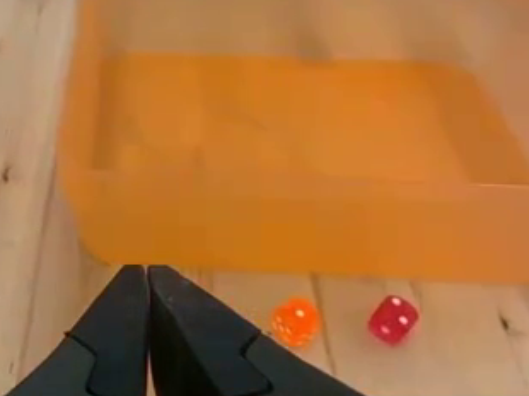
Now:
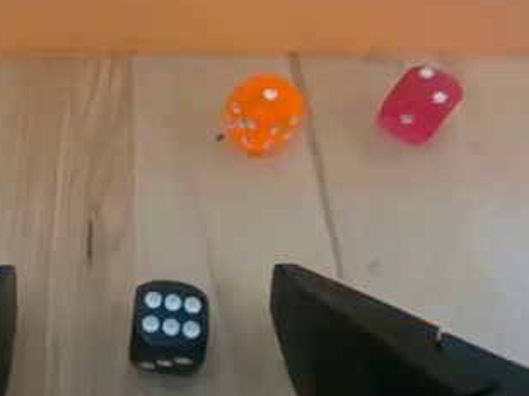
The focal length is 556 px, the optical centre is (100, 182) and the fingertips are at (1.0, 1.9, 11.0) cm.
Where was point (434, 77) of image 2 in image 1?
[401, 305]
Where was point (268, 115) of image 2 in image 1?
[299, 325]
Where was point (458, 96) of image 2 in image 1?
[415, 318]
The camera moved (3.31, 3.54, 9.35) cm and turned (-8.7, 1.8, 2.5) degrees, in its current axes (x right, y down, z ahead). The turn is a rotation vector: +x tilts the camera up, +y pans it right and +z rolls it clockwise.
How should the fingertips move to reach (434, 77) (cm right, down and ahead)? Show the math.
Match in image 1: (401, 305)
Lens distortion: small
Without the rotation = (401, 305) rotated by (8.7, -1.8, -2.5) degrees = (376, 205)
Parallax in y = 205 - 77 = 128 px
Pixels from centre = 205 - 182 = 23 px
Depth = (focal length * move down - pixels from centre * move ahead) / parallax = (556 * 3.54 - 23 * 9.35) / 128 = (1968.24 - 215.05) / 128 = 1753.19 / 128 = 13.7 cm
Right of the camera = (x - centre x) * depth / focal length = (434 - 100) * 13.7 / 556 = 8.2 cm
Down from the camera = (y - centre y) * depth / focal length = (77 - 182) * 13.7 / 556 = -2.6 cm
Offset = (right, down, depth) - fingertips = (8.2, -2.6, 13.7) - (1.0, 1.9, 11.0) = (7.2, -4.5, 2.7) cm
If I closed now, would that point be between the fingertips? no
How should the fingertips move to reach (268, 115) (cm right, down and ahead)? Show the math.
Match in image 1: (299, 325)
Lens distortion: small
Without the rotation = (299, 325) rotated by (8.7, -1.8, -2.5) degrees = (279, 229)
Parallax in y = 229 - 115 = 114 px
Pixels from centre = 229 - 182 = 47 px
Depth = (focal length * move down - pixels from centre * move ahead) / parallax = (556 * 3.54 - 47 * 9.35) / 114 = (1968.24 - 439.45) / 114 = 1528.79 / 114 = 13.4 cm
Right of the camera = (x - centre x) * depth / focal length = (268 - 100) * 13.4 / 556 = 4.0 cm
Down from the camera = (y - centre y) * depth / focal length = (115 - 182) * 13.4 / 556 = -1.6 cm
Offset = (right, down, depth) - fingertips = (4.0, -1.6, 13.4) - (1.0, 1.9, 11.0) = (3.0, -3.5, 2.4) cm
If I closed now, would that point be between the fingertips? no
